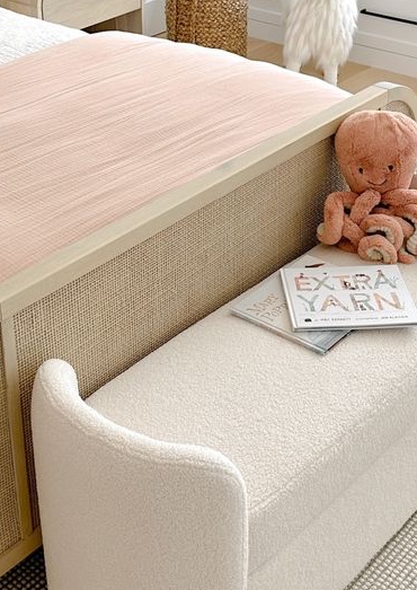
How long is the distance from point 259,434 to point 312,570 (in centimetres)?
27

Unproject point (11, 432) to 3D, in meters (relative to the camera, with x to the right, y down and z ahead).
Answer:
(-0.32, 0.22, 1.77)

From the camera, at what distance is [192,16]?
156 inches

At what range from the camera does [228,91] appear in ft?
8.24

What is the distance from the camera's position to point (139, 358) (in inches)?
78.2

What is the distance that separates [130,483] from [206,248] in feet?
2.04

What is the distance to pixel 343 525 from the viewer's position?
1.90 meters

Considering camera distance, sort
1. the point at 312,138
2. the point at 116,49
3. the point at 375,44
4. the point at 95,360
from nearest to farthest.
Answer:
1. the point at 95,360
2. the point at 312,138
3. the point at 116,49
4. the point at 375,44

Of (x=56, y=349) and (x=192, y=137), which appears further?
(x=192, y=137)

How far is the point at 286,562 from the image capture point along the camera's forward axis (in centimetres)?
177

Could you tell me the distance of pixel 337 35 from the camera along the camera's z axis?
3.72m

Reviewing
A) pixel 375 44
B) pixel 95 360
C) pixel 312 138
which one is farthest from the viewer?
pixel 375 44

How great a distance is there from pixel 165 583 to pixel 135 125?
42.8 inches

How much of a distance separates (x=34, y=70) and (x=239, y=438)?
1.33 meters

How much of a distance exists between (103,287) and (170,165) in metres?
0.42

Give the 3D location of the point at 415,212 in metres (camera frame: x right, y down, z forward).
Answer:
(0.42, -0.17, 2.19)

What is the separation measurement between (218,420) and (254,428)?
0.20 feet

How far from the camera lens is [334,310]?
2.03 meters

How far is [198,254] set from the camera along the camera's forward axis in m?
2.03

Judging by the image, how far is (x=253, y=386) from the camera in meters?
1.86

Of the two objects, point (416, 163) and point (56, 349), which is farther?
point (416, 163)

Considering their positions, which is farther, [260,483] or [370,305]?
[370,305]

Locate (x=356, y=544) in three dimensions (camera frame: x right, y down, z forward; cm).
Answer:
(26, 44, 197)
